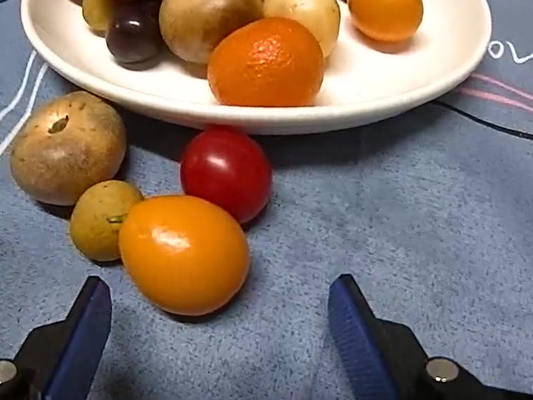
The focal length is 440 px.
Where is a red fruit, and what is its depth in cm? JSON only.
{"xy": [226, 168], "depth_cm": 14.0}
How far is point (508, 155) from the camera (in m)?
0.168
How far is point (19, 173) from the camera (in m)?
0.146
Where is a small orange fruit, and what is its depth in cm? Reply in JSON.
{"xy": [270, 61], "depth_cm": 14.9}
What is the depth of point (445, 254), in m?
0.142
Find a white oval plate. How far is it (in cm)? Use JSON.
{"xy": [369, 84], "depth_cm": 19.1}
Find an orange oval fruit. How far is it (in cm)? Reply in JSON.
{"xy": [182, 249], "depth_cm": 11.7}
